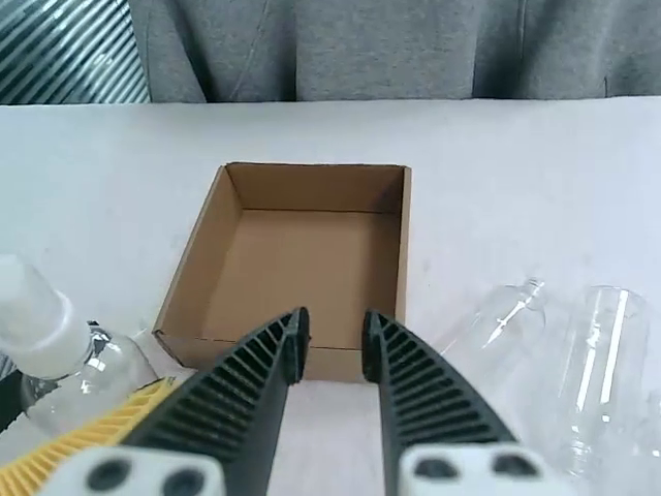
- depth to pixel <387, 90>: 19.5 inches
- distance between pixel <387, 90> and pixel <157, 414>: 18.2 inches
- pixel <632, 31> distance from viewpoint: 17.0 inches
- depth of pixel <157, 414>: 3.4 inches
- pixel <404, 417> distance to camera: 3.5 inches
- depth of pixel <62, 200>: 17.2 inches
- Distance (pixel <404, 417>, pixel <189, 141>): 17.3 inches
